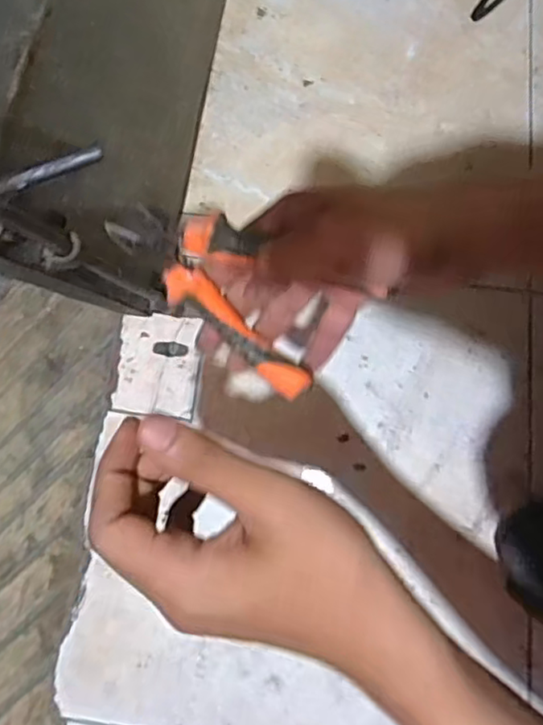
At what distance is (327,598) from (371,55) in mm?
541

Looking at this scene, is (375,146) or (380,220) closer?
(380,220)

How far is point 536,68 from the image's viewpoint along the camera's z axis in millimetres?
582

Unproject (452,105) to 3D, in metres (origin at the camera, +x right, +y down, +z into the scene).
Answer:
(0.194, -0.279, 0.586)

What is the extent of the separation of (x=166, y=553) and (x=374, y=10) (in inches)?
23.37

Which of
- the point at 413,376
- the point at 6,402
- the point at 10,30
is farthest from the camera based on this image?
the point at 6,402

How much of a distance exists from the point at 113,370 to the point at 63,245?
307 mm

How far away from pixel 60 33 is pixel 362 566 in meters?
0.286

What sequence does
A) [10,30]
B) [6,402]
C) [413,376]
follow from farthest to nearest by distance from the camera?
[6,402]
[413,376]
[10,30]

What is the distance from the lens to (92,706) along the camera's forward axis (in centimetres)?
60.4

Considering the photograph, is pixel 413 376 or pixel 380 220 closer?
pixel 380 220

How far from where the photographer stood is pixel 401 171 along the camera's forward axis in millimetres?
586

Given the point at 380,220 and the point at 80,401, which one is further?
the point at 80,401

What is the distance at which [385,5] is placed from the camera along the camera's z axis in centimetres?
59.6

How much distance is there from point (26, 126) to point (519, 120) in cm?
51.0

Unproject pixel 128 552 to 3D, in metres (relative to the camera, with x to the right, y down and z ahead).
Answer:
(-0.058, 0.070, 0.277)

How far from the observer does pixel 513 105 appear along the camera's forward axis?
58.1 centimetres

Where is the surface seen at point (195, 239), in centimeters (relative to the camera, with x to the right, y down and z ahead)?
(-3.9, -6.8, 30.3)

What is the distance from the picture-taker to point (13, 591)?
0.638m

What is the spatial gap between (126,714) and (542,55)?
741 mm

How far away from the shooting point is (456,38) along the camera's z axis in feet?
1.930

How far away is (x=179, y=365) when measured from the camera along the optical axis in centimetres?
60.2

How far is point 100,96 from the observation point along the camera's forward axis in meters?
0.340
